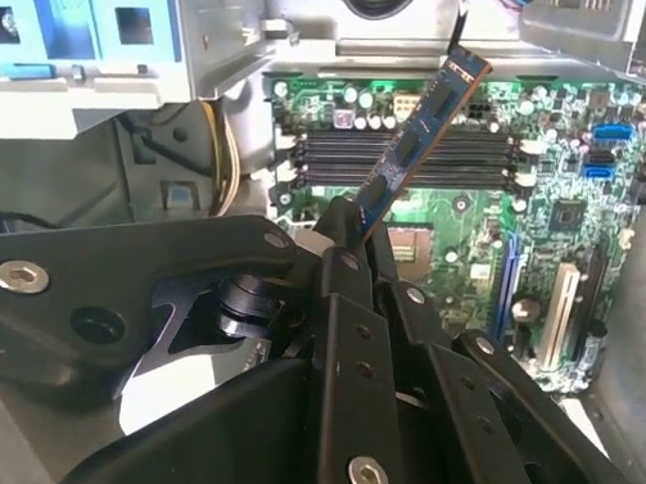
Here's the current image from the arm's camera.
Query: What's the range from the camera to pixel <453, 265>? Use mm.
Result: 360 millimetres
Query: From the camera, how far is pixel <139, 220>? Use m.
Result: 0.370 metres
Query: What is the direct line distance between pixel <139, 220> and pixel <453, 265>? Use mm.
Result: 229 millimetres
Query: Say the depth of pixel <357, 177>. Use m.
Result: 0.330 metres
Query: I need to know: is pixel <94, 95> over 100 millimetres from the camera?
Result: yes
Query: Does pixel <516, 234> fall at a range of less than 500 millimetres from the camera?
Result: yes
